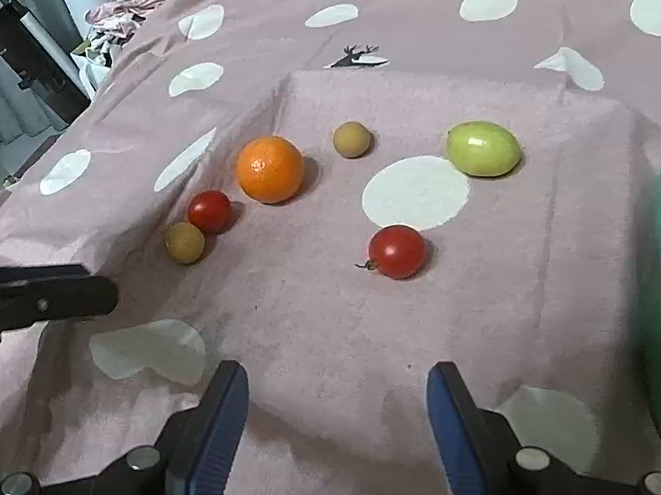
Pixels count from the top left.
Turning the image 90 degrees counterclockwise, in which half would the tan fruit seen at x=185, y=243 land, top or bottom? Answer: Bottom
If your eyes travel down the frame, which of the orange seen at x=269, y=168 or the tan fruit seen at x=185, y=243 is the final one they meet? Answer: The tan fruit
Sweeping upward from the bottom border of the picture, would the orange seen at x=269, y=168 be reached before the tan fruit seen at x=185, y=243? Answer: No
In a mirrored copy of this image, which would be further left, the green fruit seen at x=484, y=149 or the orange seen at x=269, y=168? Answer: The green fruit
